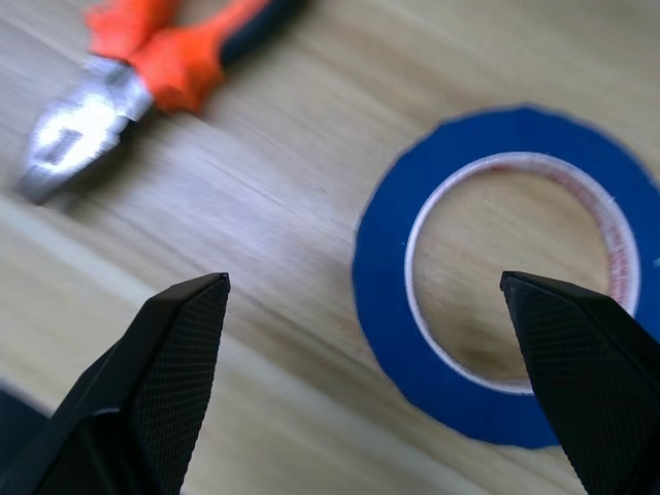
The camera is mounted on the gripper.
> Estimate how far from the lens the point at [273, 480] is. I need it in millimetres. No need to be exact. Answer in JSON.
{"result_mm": 139}
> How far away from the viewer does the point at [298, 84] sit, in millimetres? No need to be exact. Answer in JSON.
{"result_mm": 150}
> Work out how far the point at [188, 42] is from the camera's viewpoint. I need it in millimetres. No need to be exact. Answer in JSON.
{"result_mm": 137}
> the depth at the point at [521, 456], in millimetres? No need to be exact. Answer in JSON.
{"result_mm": 137}
